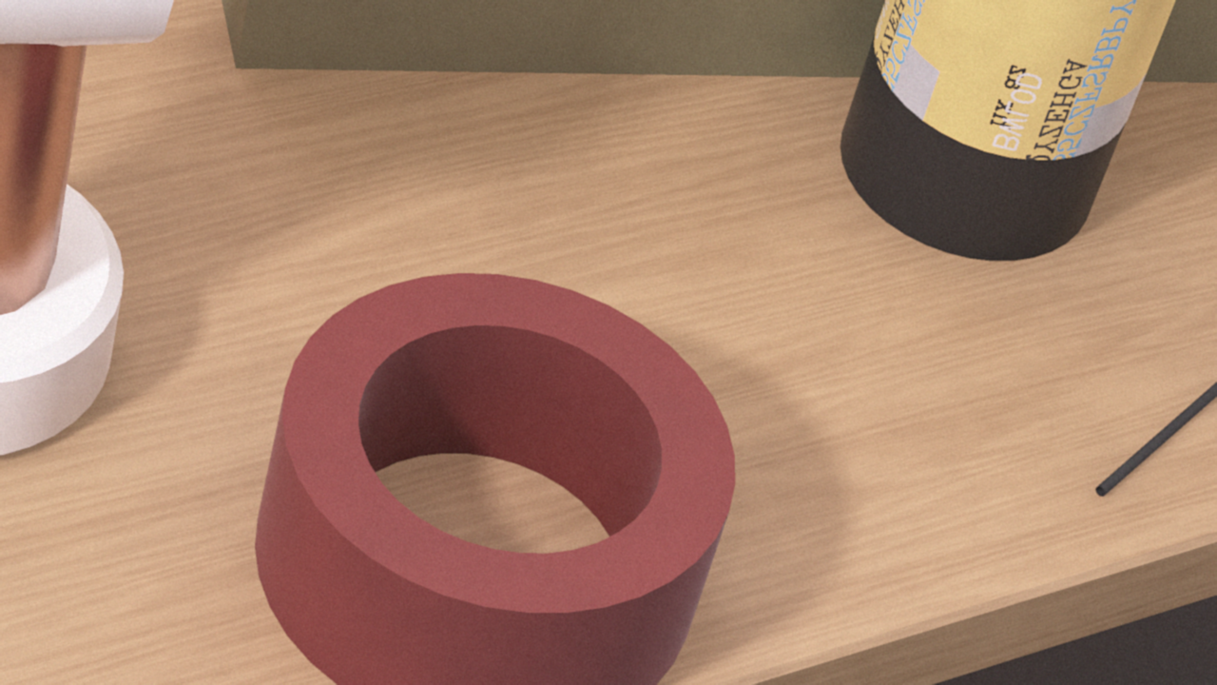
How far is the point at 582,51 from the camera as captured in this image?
1121 mm

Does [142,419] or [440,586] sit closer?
[440,586]

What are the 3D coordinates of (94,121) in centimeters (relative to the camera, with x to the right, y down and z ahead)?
(-14.2, -6.1, 107.1)

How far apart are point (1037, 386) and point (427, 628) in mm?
230

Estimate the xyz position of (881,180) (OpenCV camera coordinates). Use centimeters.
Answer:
(7.8, -4.6, 110.3)

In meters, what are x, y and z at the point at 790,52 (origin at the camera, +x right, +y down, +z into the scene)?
(0.054, -0.085, 1.138)

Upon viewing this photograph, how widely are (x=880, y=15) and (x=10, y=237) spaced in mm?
280

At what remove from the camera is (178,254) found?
1041 millimetres

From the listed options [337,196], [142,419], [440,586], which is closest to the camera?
[440,586]

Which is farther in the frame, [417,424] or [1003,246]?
[1003,246]

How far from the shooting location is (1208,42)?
1.17m

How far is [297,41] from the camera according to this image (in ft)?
3.59

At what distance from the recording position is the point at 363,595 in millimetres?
923

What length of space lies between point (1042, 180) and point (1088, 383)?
59mm

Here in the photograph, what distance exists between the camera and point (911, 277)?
109.4cm

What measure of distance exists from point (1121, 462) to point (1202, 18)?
0.17m

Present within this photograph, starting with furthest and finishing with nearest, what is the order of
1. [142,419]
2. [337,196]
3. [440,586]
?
1. [337,196]
2. [142,419]
3. [440,586]

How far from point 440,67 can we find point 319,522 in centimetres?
22.7

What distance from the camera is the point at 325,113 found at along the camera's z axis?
1.09 meters

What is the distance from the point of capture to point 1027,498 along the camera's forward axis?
104.2 centimetres

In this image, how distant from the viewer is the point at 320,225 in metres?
1.06

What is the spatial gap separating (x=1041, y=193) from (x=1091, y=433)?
7.2 cm
